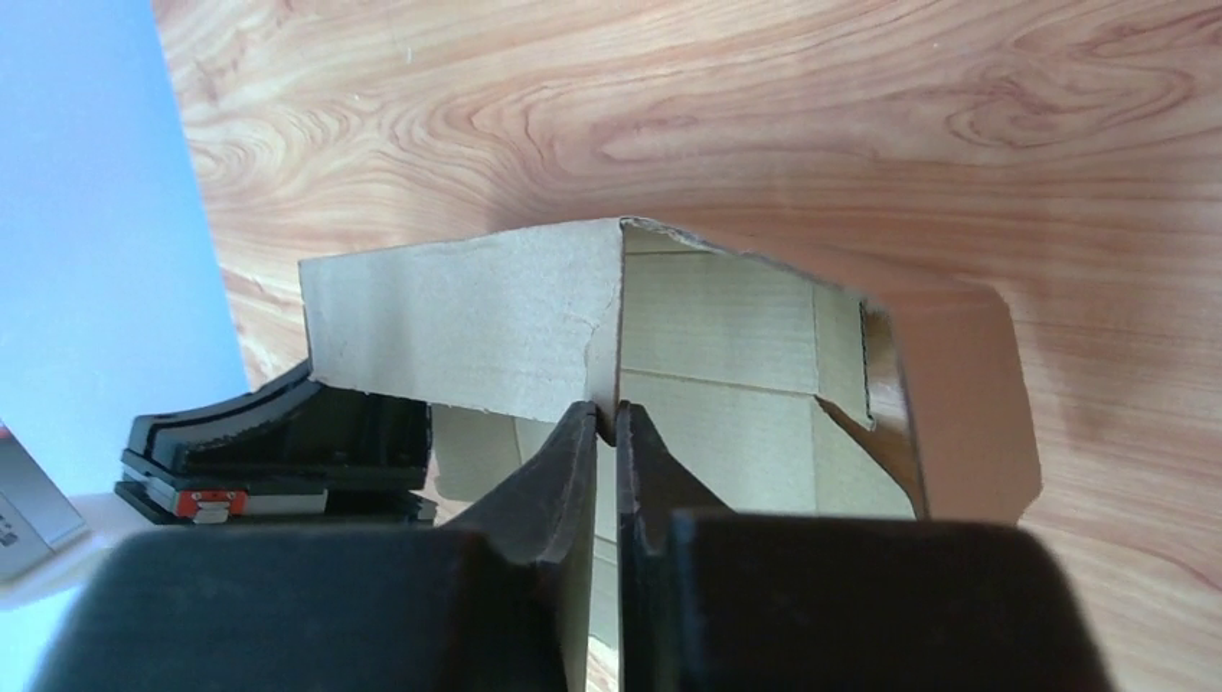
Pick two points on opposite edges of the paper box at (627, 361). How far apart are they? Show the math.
Real size ≈ 23.9 cm
Edges: (310, 349), (1021, 378)
Size in the image = √((1021 - 310)² + (378 - 349)²) = 712 px
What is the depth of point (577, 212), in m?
0.261
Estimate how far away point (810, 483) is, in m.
0.216
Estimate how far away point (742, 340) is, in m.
0.219
